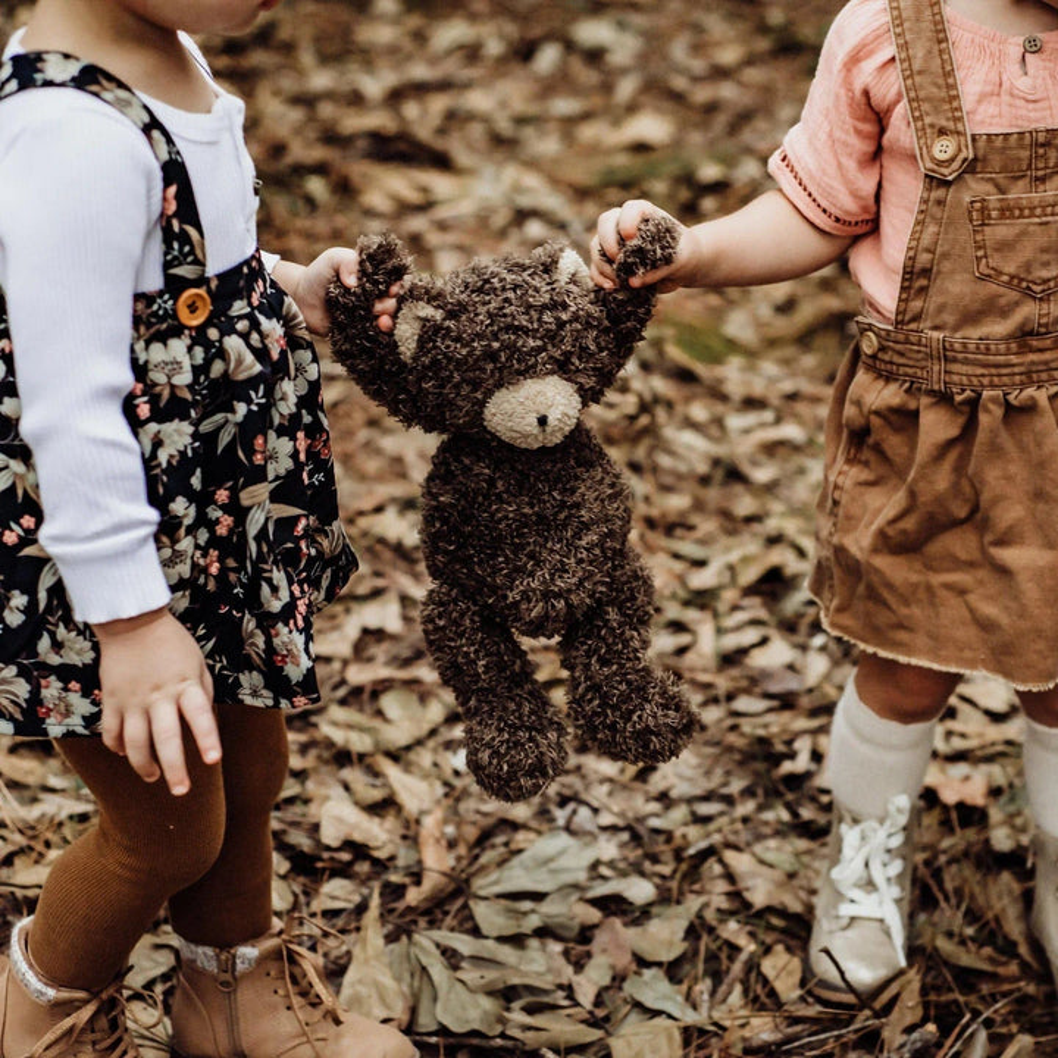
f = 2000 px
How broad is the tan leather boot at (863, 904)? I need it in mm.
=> 60 mm.
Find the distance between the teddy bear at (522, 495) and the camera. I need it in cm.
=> 106.8 cm.
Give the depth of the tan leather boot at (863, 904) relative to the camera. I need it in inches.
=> 52.3 in.
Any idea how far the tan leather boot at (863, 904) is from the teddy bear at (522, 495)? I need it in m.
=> 0.435 m.
